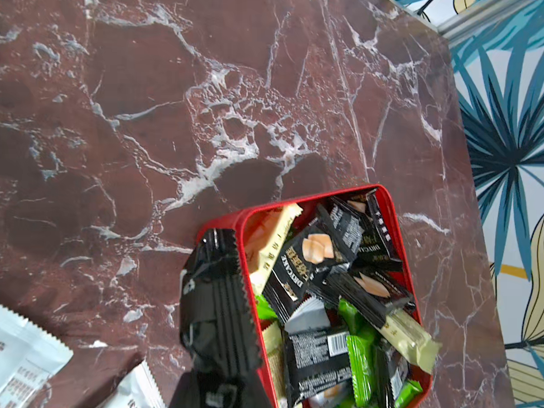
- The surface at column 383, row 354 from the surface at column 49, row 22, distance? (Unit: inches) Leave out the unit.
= 13.5
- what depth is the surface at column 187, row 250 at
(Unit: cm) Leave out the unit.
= 22.6
